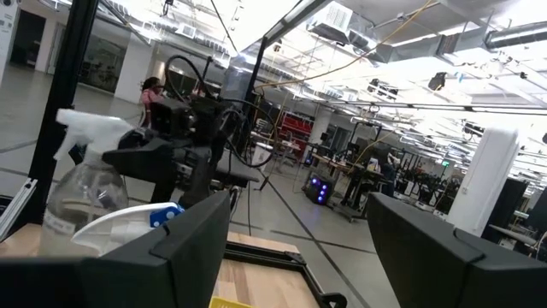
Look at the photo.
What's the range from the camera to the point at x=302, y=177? 19.9 feet
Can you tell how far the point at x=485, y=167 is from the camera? 13.8 feet
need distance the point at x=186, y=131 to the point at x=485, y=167 16.6 feet
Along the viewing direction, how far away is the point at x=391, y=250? 0.3 feet
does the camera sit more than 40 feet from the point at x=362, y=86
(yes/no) no
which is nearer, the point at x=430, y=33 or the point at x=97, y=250 the point at x=97, y=250
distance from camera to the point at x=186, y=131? 1.4 feet
